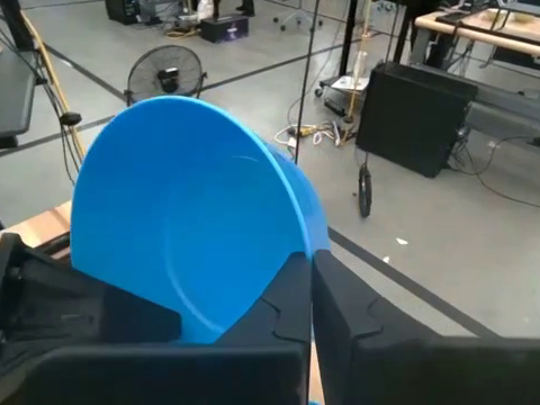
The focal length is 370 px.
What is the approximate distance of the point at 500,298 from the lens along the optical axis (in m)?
1.663

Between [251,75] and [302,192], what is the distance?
3539 mm

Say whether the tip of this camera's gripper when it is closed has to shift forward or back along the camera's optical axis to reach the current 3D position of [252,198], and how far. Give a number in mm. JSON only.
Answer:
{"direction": "forward", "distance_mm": 51}

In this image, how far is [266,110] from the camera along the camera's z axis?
2924 millimetres

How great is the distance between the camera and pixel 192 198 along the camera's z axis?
0.171 meters

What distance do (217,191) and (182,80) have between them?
2622mm

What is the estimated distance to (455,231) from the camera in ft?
6.544

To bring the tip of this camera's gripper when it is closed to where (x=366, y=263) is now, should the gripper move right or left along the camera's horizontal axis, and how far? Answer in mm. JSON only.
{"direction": "right", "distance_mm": 462}

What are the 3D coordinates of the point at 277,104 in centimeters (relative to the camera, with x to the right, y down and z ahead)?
(6.1, -81.4, 302.2)

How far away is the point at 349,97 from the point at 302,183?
2953mm

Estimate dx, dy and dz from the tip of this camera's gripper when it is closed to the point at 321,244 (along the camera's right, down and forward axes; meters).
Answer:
(0.004, -0.006, 0.006)

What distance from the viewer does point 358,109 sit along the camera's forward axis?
2.789 m

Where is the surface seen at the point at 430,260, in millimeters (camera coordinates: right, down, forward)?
(808, 292, 1822)

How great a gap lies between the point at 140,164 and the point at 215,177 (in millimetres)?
33

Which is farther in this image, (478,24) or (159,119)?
(478,24)

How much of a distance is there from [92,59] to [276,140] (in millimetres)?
2245

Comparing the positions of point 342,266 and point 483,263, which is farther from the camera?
point 483,263

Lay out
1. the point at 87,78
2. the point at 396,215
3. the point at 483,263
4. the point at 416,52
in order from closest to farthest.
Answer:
the point at 483,263
the point at 396,215
the point at 416,52
the point at 87,78

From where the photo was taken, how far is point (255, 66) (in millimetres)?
3608

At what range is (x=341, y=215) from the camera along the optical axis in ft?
6.717

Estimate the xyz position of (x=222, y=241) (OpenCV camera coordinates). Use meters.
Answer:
(-0.022, 0.018, 0.169)

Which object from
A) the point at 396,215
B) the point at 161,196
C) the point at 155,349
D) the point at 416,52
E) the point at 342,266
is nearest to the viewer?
the point at 155,349

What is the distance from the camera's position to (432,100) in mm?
2102

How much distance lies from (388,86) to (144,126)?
7.514 ft

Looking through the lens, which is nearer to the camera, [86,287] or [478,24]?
[86,287]

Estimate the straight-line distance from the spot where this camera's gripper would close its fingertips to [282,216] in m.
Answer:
0.046

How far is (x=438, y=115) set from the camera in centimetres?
213.1
